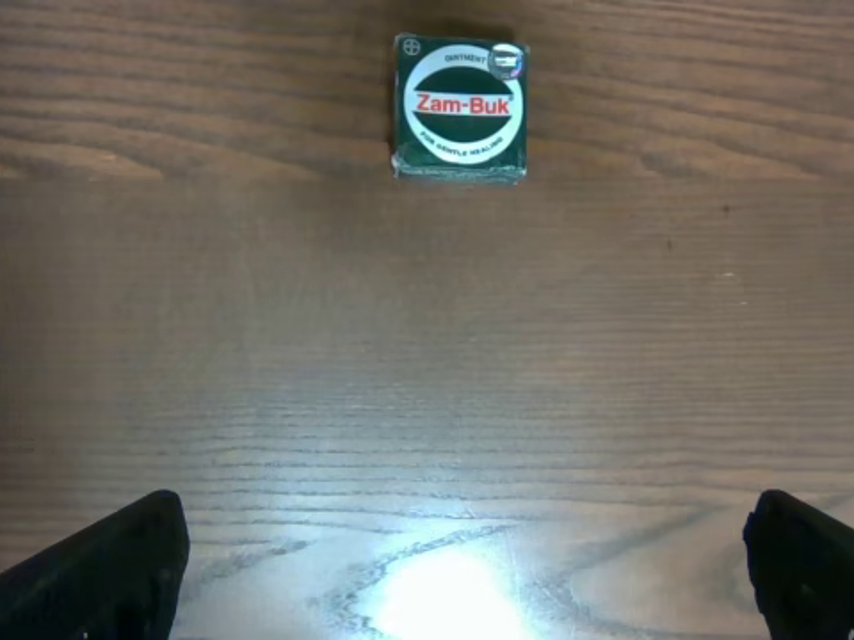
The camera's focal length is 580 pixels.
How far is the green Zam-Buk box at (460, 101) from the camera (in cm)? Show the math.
Real size ≈ 6.5 cm
Endpoints: (459, 180), (461, 39)
Size in pixels = √((461 − 459)² + (180 − 39)²) = 141 px
Distance from the camera = focal length × real size ÷ size in pixels = 580 × 6.5 ÷ 141 = 26.7 cm
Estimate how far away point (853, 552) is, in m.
0.07
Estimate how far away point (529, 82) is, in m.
0.30
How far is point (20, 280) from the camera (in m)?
0.27
